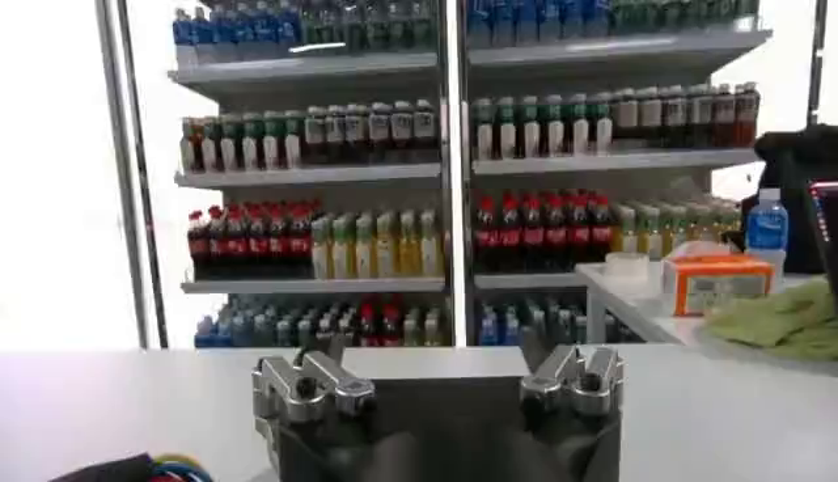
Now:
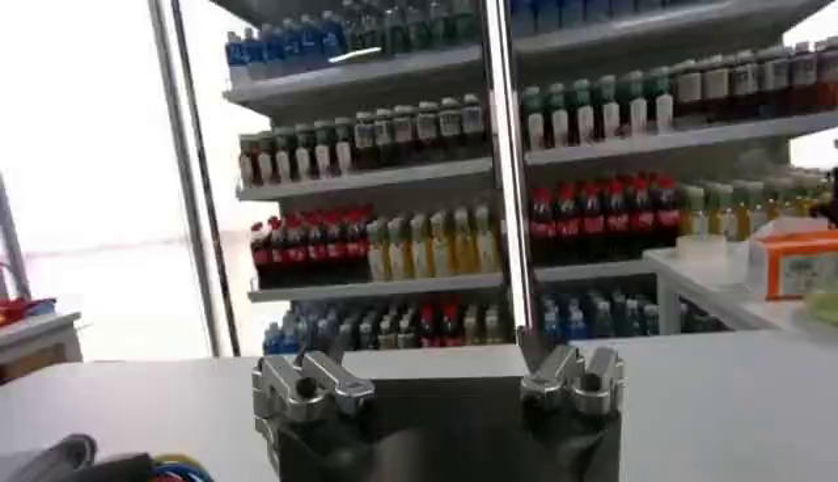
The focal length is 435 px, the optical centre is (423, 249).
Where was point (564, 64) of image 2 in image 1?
[515, 80]
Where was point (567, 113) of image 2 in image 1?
[515, 127]
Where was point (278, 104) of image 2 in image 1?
[227, 89]
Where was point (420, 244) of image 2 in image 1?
[365, 244]
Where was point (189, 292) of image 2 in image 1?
[117, 279]
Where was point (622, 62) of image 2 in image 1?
[568, 83]
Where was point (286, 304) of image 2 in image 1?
[222, 297]
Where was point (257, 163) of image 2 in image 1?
[200, 148]
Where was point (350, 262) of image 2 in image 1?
[292, 258]
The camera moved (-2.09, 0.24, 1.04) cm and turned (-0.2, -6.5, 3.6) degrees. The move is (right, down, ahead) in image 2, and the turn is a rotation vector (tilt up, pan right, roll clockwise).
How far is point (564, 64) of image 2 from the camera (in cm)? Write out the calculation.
Match in image 1: (515, 80)
Lens distortion: small
Without the rotation = (515, 80) rotated by (0.2, 6.5, -3.6) degrees = (557, 66)
Shift in x = 557 - 564 = -7 px, too small to triangulate
Depth: about 147.8 cm
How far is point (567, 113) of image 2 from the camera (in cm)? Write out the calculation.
Match in image 1: (515, 127)
Lens distortion: small
Without the rotation = (515, 127) rotated by (0.2, 6.5, -3.6) degrees = (560, 114)
Shift in x = 560 - 567 = -7 px, too small to triangulate
Depth: about 130.9 cm
